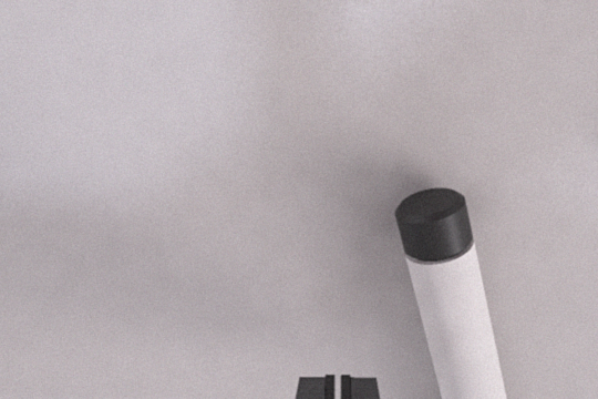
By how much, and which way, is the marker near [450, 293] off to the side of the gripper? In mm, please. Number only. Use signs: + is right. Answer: 20
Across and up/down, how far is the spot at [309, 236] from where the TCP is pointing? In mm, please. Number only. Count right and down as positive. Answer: -6, -28
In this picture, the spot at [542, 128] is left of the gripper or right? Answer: right
